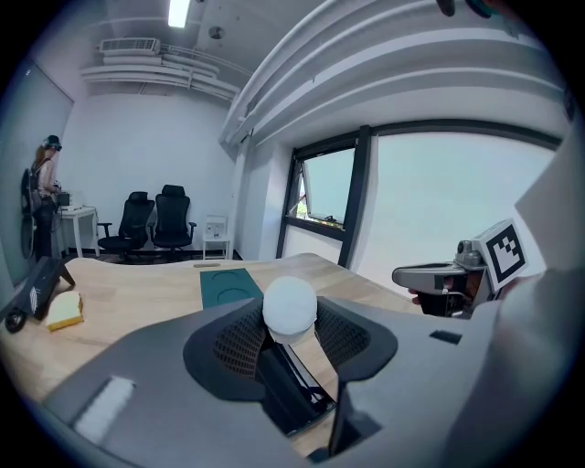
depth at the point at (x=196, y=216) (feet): 6.7
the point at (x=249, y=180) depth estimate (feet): 6.8
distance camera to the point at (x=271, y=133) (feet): 5.2
